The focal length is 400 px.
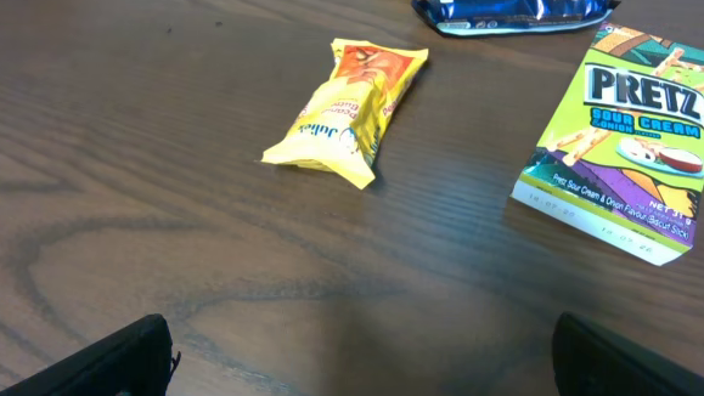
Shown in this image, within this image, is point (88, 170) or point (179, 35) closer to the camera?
point (88, 170)

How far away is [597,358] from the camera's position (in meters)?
0.075

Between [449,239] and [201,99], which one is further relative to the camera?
[201,99]

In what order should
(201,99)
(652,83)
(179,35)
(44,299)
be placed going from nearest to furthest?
(44,299) → (652,83) → (201,99) → (179,35)

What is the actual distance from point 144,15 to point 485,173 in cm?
29.1

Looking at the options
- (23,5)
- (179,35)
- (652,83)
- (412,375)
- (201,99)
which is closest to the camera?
(412,375)

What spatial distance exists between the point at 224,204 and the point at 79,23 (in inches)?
8.75

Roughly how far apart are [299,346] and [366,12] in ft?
0.825

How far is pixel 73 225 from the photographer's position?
0.217 m

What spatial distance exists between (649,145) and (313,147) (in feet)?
0.564

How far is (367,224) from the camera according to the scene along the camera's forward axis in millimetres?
211

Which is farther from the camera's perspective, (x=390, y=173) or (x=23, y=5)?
(x=23, y=5)

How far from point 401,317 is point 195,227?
119 millimetres

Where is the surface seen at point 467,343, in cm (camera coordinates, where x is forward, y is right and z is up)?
(17.8, 5.3, -6.6)

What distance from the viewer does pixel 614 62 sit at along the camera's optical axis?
0.234 meters

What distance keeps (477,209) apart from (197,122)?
0.592 feet

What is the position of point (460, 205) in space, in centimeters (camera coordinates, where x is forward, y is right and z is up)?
(21.6, 5.9, -0.4)

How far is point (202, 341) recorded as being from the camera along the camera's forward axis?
0.182 m

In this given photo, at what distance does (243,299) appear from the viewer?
192 mm

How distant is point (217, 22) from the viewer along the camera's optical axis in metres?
0.307

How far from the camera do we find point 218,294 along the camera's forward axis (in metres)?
0.194

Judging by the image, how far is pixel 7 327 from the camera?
0.618 ft

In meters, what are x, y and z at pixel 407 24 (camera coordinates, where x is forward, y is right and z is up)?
(0.299, 0.042, 0.131)
